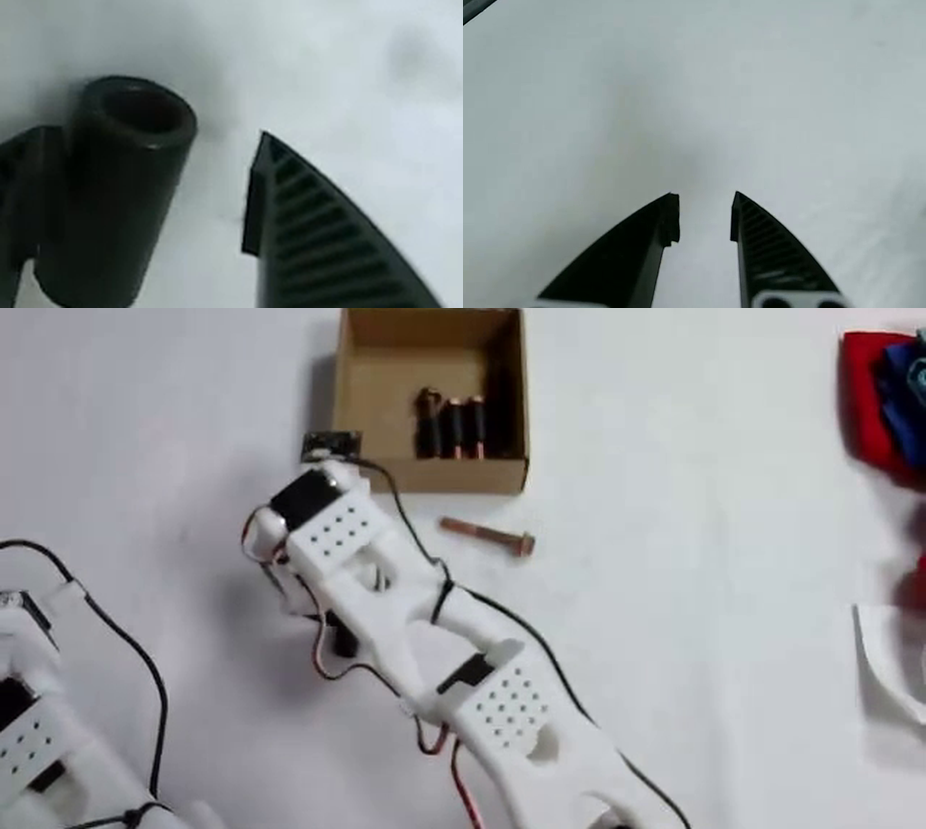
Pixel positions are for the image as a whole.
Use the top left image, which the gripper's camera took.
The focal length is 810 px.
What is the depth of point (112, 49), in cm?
12.1
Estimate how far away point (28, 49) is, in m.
0.121
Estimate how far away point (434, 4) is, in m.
0.119
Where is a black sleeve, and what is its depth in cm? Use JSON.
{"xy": [112, 218], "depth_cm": 12.1}
